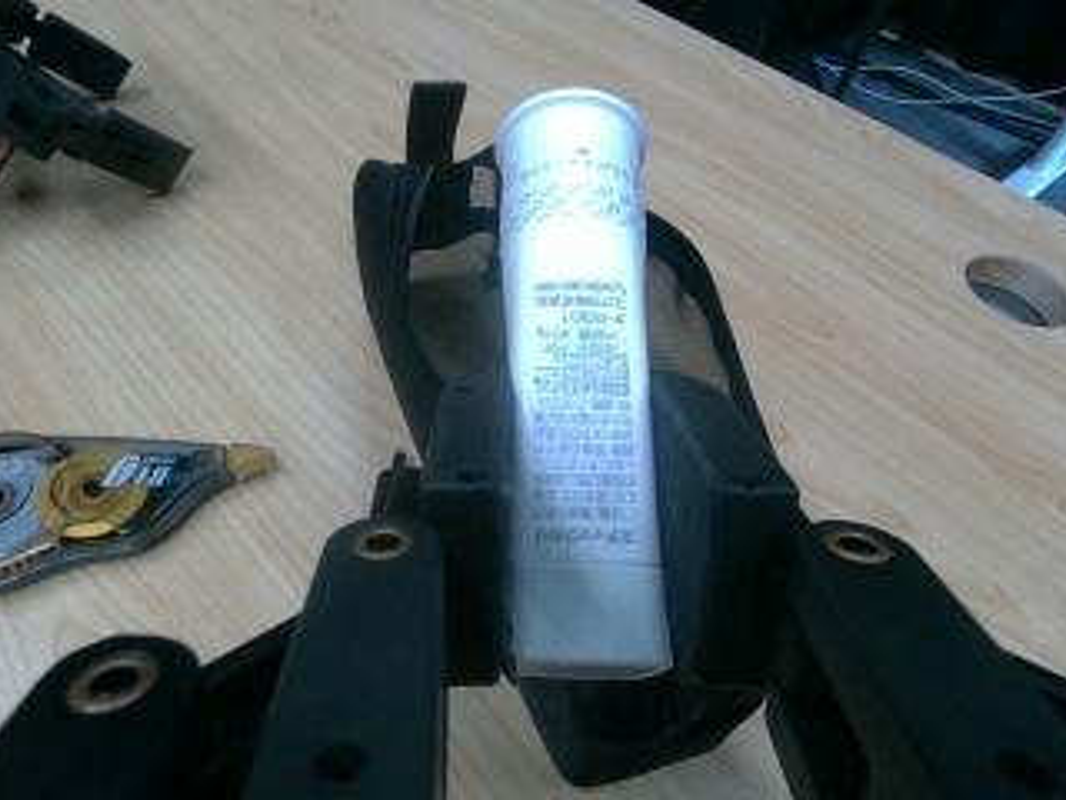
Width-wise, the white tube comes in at 20mm.
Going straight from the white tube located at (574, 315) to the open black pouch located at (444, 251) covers 188mm.
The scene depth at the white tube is 110mm.
